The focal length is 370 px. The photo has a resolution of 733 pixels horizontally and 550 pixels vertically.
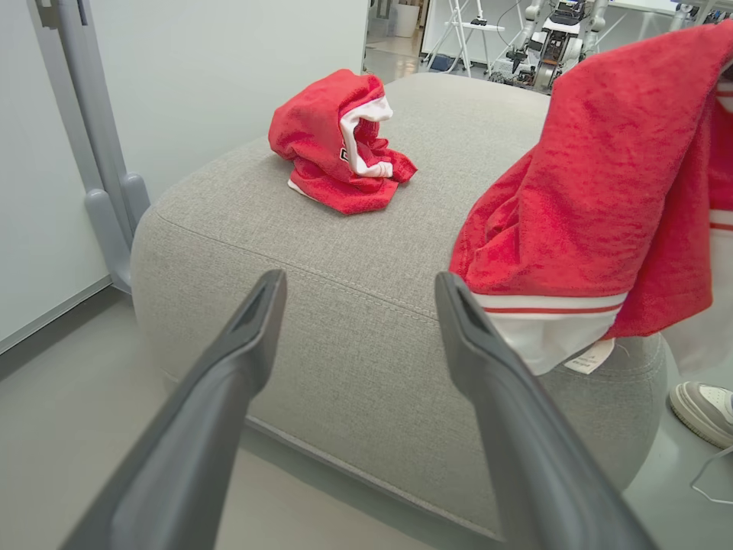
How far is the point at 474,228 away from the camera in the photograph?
1.005 ft

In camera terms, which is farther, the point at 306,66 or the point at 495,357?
the point at 306,66

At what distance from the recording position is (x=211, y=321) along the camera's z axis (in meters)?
0.378

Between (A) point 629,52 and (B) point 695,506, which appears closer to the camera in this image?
(A) point 629,52

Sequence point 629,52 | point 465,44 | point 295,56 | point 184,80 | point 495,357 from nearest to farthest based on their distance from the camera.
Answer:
point 495,357 → point 629,52 → point 184,80 → point 295,56 → point 465,44

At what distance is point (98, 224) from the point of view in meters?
0.612

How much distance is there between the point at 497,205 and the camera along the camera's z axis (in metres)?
0.292

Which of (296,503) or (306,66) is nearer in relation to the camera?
(296,503)

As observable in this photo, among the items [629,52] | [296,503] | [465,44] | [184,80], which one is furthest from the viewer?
[465,44]

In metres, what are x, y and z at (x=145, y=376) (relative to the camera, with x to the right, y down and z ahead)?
(-0.378, 0.174, 0.605)

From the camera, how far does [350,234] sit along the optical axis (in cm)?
35.8

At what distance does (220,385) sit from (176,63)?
2.560 ft

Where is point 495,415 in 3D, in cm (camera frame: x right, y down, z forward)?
(2.6, 2.8, 7.4)

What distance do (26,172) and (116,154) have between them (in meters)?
0.146

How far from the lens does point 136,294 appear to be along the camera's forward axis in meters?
0.431

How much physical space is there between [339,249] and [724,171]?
0.884 feet

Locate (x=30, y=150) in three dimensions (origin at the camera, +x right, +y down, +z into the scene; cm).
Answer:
(-47.6, -17.8, 49.2)

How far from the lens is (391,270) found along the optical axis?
33.3 centimetres

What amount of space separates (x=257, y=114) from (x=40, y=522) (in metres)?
0.874

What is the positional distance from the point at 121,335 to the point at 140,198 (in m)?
0.261

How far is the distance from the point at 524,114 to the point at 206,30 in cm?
64.7

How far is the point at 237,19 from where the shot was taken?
2.468 ft

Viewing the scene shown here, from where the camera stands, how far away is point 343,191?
374 millimetres
